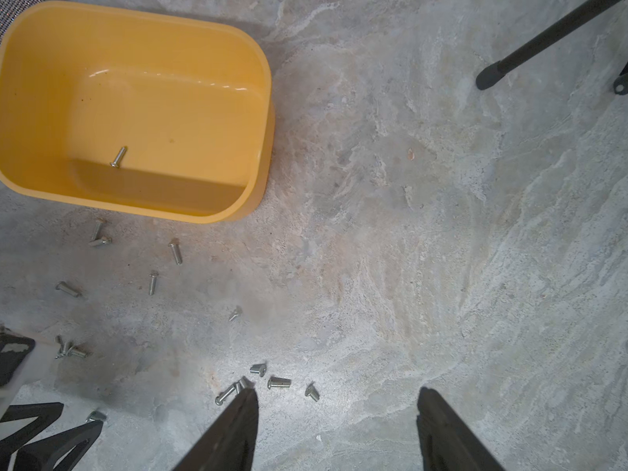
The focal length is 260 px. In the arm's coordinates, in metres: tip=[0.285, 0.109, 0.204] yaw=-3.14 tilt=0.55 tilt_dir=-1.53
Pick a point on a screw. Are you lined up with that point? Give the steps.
Screw: at (62, 285)
Where the gripper would land: (343, 315)
Offset right in the image ≈ -0.315 m
Offset up in the image ≈ 0.028 m
Image right, in the arm's axes = (cos(yaw), sin(yaw)) = (cos(-3.14), sin(-3.14)) = (-1.000, -0.002)
Image up, in the arm's axes = (-sin(yaw), cos(yaw)) = (0.002, -1.000)
Move = offset right · image right + offset up · image up = -0.315 · (-1.000, -0.002) + 0.028 · (0.002, -1.000) = (0.315, -0.027) m
New position = tip + move = (0.285, 0.109) + (0.315, -0.027) = (0.600, 0.082) m
Distance to move = √(0.315² + (-0.027)²) = 0.316 m
Lined up (within 0.02 m)? 0.316 ≥ 0.02, so no
